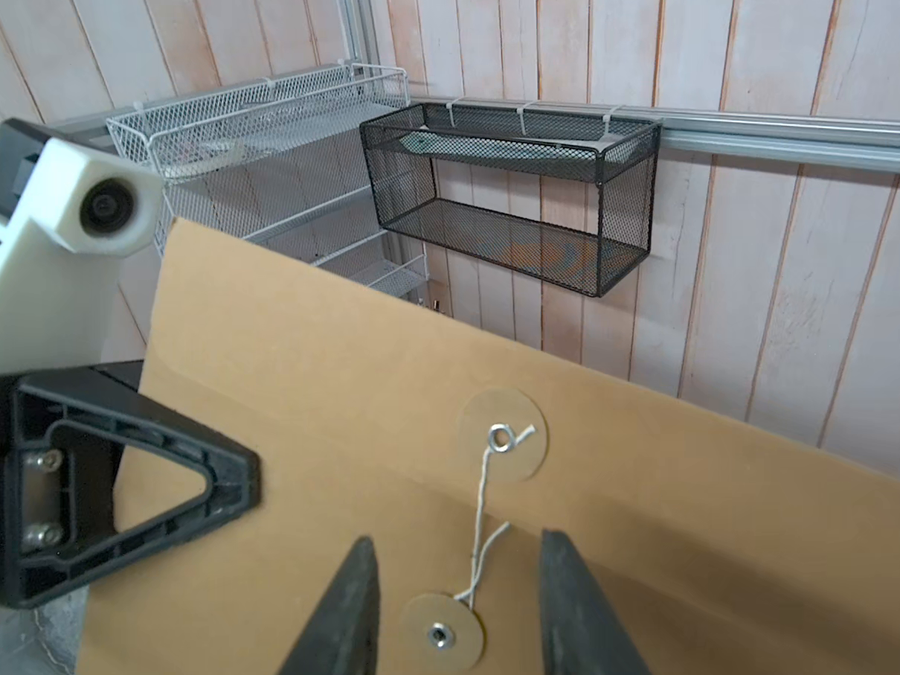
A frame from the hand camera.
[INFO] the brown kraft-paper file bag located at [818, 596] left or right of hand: right
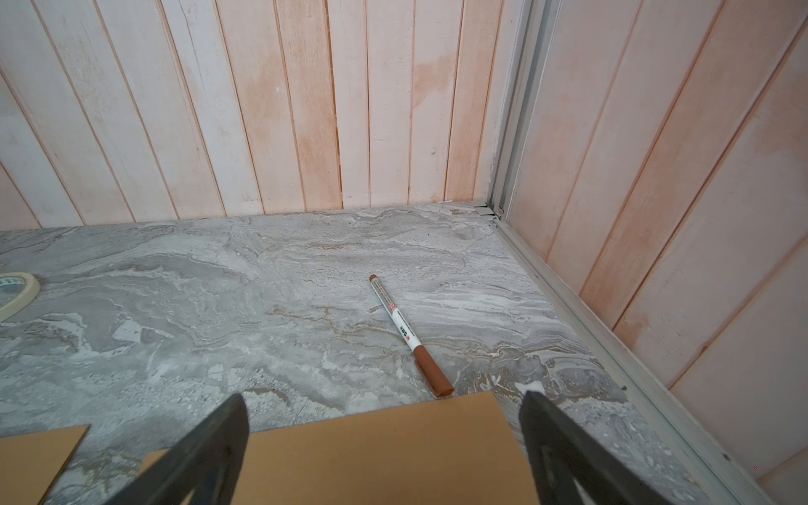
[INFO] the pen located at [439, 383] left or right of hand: right
